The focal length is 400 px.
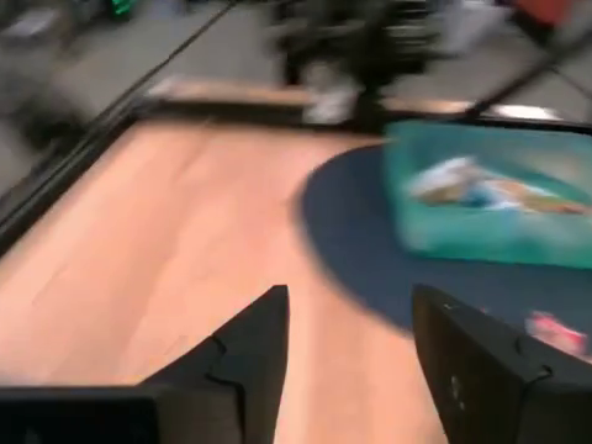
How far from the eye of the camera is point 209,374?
0.06m

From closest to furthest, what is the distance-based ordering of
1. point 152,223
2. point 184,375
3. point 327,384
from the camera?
point 184,375
point 327,384
point 152,223

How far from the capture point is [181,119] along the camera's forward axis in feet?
2.04

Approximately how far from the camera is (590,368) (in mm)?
61

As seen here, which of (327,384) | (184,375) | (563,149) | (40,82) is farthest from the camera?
(40,82)

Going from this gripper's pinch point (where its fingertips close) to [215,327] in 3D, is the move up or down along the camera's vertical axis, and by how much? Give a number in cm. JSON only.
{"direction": "down", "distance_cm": 6.5}

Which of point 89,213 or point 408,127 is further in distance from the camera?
point 408,127

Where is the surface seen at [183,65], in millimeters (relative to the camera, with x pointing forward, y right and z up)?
(2701, -753, 1044)

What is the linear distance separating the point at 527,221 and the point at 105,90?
2581 millimetres

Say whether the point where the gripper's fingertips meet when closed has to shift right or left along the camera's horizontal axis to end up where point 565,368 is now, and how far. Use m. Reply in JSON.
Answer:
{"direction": "right", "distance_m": 0.028}

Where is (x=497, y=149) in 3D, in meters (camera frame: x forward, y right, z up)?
(0.491, 0.253, 0.091)

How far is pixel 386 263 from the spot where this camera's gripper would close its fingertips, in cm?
28.6

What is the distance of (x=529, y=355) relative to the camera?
6.4 centimetres

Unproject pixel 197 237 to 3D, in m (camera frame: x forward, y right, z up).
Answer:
(0.410, -0.099, -0.016)

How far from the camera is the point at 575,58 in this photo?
1.745ft

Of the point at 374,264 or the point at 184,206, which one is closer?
the point at 374,264

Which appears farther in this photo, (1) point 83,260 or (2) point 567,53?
(2) point 567,53

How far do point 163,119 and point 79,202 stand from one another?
0.22 m

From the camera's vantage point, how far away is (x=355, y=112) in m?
0.60

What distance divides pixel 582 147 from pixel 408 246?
26.4 centimetres

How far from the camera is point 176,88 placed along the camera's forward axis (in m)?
0.68

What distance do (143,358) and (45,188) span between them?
10.05 inches

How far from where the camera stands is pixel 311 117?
60.8 cm

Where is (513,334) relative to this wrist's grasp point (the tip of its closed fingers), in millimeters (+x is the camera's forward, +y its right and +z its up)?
(-36, 27, -1)

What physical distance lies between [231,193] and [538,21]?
3.43 metres

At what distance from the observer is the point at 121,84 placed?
2488mm

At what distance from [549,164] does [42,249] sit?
0.58m
